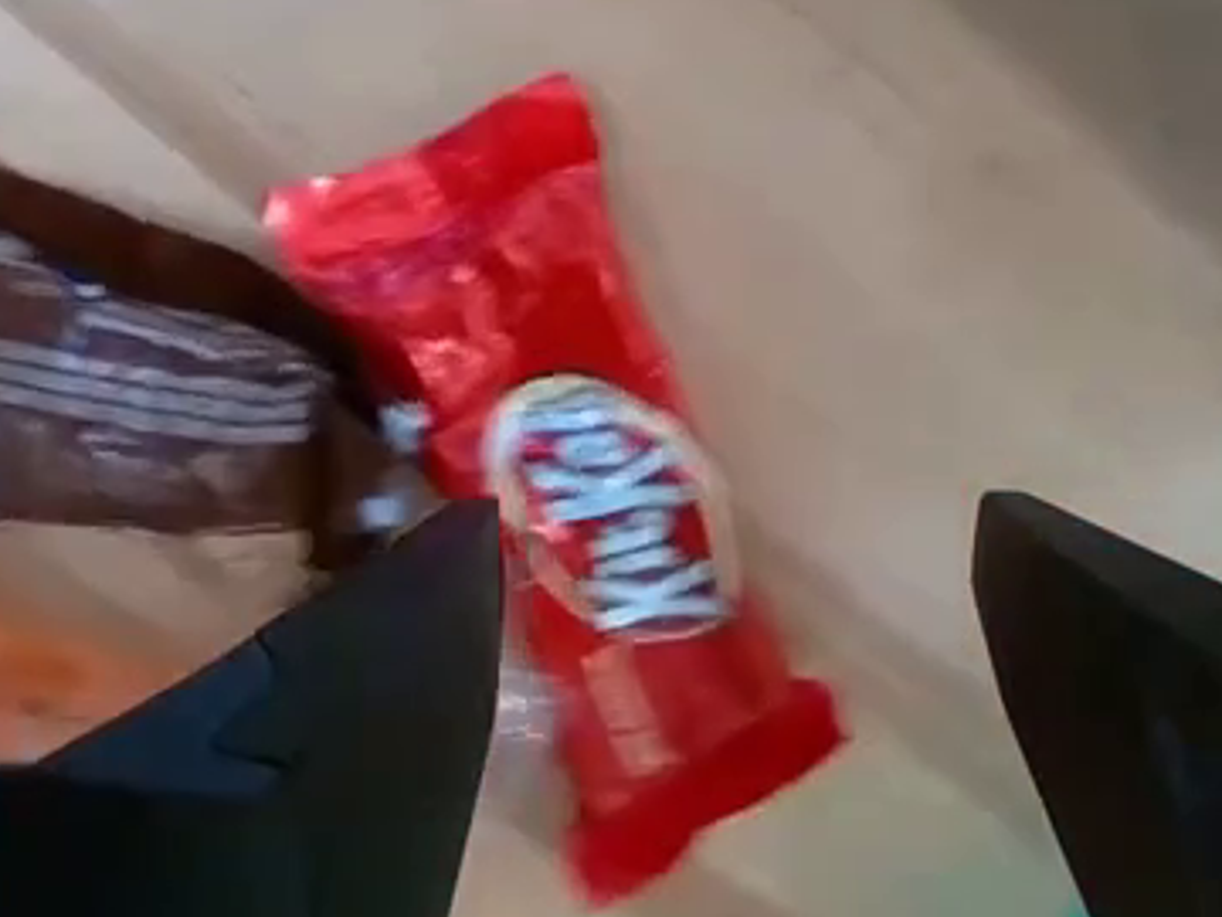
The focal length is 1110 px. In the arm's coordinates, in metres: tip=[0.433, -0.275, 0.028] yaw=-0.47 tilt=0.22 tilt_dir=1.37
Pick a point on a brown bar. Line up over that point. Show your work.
Brown bar: at (8, 375)
Where the gripper would land: (754, 465)
Offset right in the image ≈ -0.077 m
Offset up in the image ≈ 0.016 m
Image right, in the arm's axes = (cos(yaw), sin(yaw)) = (cos(-0.47), sin(-0.47)) = (0.892, -0.453)
Image up, in the arm's axes = (-sin(yaw), cos(yaw)) = (0.453, 0.892)
Move = offset right × image right + offset up × image up = -0.077 × (0.892, -0.453) + 0.016 × (0.453, 0.892) = (-0.061, 0.049) m
Goal = tip + move = (0.433, -0.275) + (-0.061, 0.049) = (0.372, -0.226) m
Length of the move = √((-0.061)² + 0.049²) = 0.078 m
Already lined up (within 0.02 m)? 0.078 ≥ 0.02, so no
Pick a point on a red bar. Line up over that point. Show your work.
Red bar: at (592, 504)
Where the gripper would land: (754, 465)
Offset right in the image ≈ -0.019 m
Offset up in the image ≈ -0.001 m
Image right, in the arm's axes = (cos(yaw), sin(yaw)) = (cos(-0.47), sin(-0.47)) = (0.892, -0.453)
Image up, in the arm's axes = (-sin(yaw), cos(yaw)) = (0.453, 0.892)
Move = offset right × image right + offset up × image up = -0.019 × (0.892, -0.453) + (-0.001) × (0.453, 0.892) = (-0.017, 0.008) m
Goal = tip + move = (0.433, -0.275) + (-0.017, 0.008) = (0.416, -0.267) m
Length of the move = √((-0.017)² + 0.008²) = 0.019 m
Already lined up (within 0.02 m)? 0.019 < 0.02, so yes
